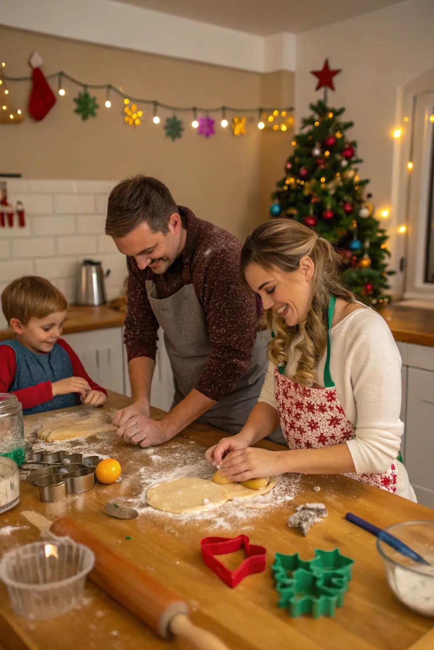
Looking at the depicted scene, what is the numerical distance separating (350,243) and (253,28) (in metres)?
1.71

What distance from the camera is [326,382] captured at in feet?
4.61

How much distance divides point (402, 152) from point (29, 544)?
3.48 meters

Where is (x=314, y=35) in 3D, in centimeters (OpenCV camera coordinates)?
(68, -201, 405)

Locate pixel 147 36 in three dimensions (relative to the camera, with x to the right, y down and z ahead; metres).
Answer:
(-0.43, -1.81, 3.66)

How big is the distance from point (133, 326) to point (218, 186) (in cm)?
242

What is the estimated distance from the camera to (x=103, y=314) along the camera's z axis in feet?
11.1

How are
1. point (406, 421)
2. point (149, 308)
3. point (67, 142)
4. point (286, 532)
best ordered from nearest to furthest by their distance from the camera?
1. point (286, 532)
2. point (149, 308)
3. point (406, 421)
4. point (67, 142)

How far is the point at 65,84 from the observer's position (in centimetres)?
341

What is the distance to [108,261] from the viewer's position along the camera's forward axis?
150 inches

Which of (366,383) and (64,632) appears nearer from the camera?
(64,632)

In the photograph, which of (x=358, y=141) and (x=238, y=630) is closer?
(x=238, y=630)

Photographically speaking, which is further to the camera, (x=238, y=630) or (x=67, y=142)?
(x=67, y=142)

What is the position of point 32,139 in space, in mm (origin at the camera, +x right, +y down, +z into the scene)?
(-1051, -1056, 3330)

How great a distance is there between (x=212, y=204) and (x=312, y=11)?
140 centimetres

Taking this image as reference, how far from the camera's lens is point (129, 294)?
213cm

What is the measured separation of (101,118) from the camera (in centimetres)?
362

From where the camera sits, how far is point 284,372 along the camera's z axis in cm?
154

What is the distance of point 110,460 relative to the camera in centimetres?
138

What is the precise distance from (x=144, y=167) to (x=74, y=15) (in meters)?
0.96

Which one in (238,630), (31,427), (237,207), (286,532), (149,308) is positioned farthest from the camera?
(237,207)

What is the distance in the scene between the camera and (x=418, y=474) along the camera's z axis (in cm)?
291

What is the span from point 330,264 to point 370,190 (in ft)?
8.65
